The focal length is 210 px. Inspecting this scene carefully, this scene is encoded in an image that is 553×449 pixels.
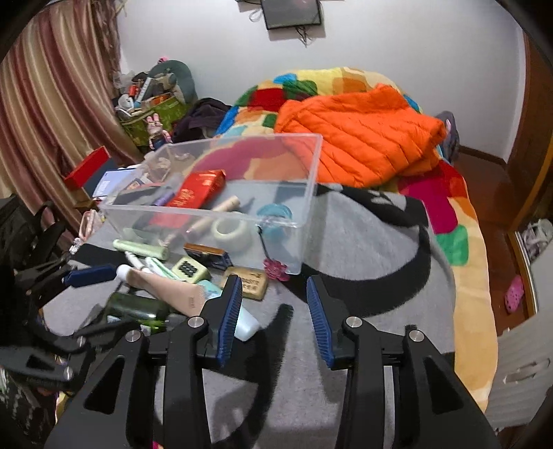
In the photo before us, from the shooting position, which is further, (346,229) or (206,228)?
(346,229)

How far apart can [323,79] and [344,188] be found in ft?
2.282

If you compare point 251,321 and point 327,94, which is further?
point 327,94

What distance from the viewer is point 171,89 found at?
1.417m

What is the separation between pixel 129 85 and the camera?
4.437ft

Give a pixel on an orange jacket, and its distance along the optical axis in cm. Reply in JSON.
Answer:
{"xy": [359, 145], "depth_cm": 41.3}

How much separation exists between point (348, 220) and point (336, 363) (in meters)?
0.188

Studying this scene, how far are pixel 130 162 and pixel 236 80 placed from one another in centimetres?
118.0

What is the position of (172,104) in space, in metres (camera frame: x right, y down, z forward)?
(-0.830, -1.052, 1.431)

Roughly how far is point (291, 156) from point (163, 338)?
0.258m

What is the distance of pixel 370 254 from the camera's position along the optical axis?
0.198 m

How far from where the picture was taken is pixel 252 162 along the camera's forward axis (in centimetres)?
29.6

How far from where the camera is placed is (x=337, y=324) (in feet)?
0.251

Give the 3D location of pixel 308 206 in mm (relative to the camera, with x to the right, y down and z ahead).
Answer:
(26, -17, 152)

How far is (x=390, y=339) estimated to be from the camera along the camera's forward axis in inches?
2.64

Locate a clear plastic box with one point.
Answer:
(221, 193)

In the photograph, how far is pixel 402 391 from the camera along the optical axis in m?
0.048

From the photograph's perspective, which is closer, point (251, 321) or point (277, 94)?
point (251, 321)

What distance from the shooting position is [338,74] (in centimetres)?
65.5

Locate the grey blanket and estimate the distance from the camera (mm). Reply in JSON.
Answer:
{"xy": [363, 263], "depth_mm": 194}
